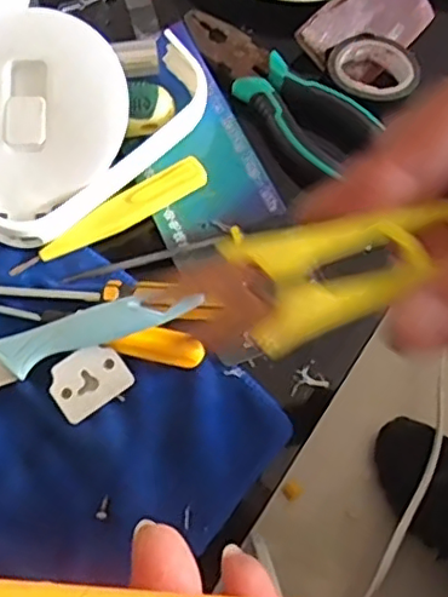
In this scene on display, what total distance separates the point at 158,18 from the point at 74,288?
0.207 m

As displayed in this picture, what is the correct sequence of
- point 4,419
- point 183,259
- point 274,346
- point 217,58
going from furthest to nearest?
point 217,58 > point 183,259 > point 4,419 > point 274,346

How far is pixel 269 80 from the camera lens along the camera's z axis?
0.438 metres

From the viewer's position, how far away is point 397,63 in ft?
1.460

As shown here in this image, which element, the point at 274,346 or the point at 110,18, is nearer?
the point at 274,346

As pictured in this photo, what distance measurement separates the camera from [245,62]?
44.4 centimetres

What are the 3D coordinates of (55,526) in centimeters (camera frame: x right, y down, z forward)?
(-8.4, 11.3, 34.0)

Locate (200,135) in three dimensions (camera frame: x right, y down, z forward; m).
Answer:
(-0.015, -0.105, 0.435)

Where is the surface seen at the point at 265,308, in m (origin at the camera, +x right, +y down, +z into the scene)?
(0.010, 0.002, 0.159)

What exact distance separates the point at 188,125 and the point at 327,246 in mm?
276

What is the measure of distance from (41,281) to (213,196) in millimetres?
117

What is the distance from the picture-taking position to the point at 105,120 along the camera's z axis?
0.390 meters

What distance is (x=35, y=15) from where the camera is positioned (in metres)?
0.389

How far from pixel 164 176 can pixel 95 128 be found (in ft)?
0.162

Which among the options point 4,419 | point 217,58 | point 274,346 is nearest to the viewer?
point 274,346

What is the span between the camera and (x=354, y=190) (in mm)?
172

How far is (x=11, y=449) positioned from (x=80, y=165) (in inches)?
6.39

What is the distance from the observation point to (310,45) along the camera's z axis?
0.456m

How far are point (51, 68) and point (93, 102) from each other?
32 mm

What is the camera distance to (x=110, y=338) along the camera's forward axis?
1.200ft

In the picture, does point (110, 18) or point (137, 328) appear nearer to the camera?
point (137, 328)

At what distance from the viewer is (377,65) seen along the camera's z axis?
1.505ft

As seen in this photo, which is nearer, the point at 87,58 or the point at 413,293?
the point at 413,293
